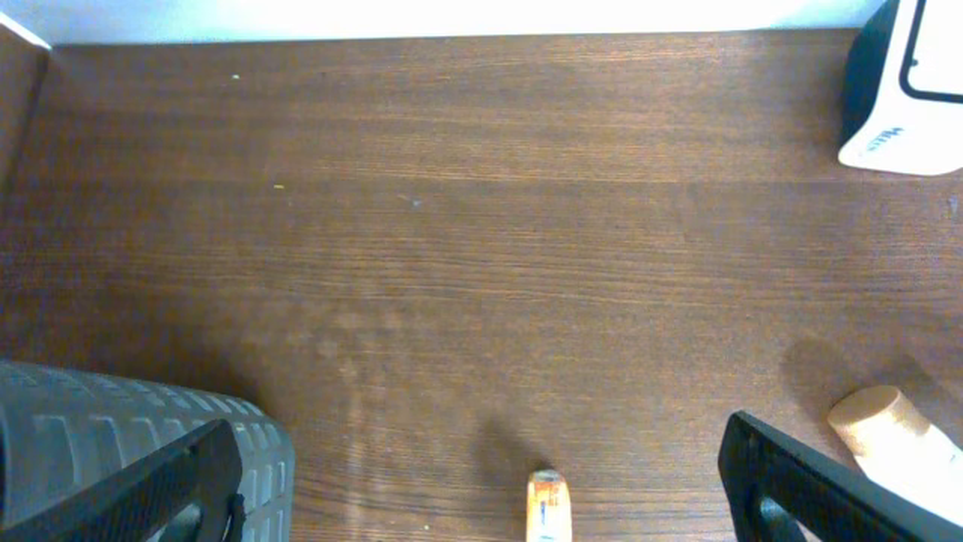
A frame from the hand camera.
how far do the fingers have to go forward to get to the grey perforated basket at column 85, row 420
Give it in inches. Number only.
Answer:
2.5
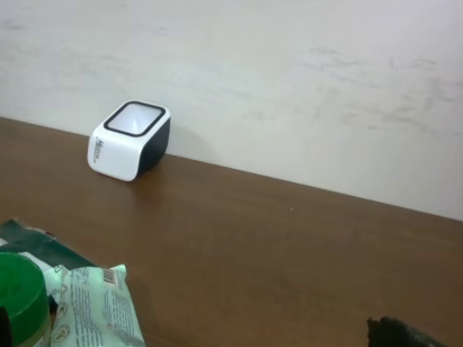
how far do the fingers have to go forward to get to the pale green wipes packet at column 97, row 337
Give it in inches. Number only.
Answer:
4.6
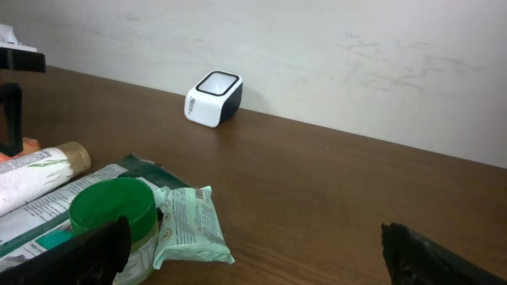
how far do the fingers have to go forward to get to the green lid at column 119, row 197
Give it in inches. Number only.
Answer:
4.4
